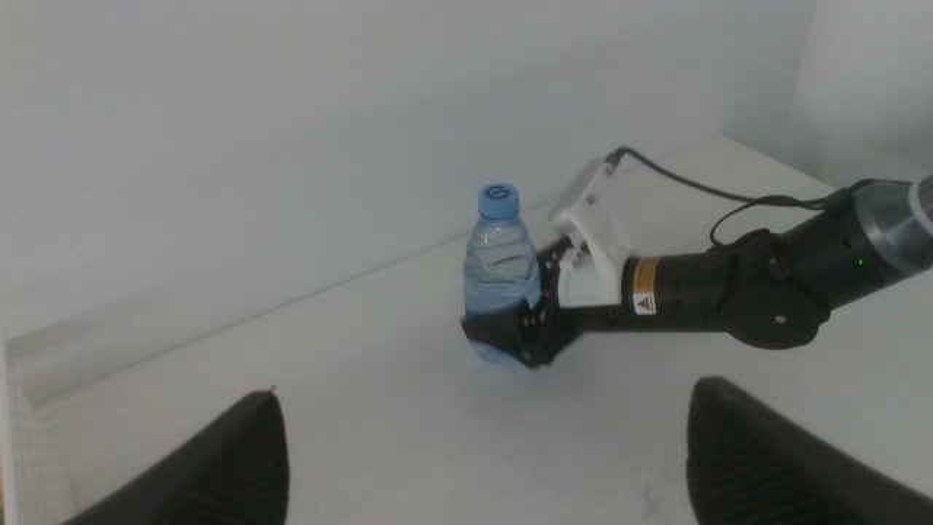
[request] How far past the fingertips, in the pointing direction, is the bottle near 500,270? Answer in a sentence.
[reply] For the fingertips to be even with the bottle near 500,270, the arm must advance 38.1 cm.
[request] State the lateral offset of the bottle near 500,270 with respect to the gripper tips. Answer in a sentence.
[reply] The sideways correction needed to align the end effector with the bottle near 500,270 is 2.4 cm right.
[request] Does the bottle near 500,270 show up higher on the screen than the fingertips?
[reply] Yes.
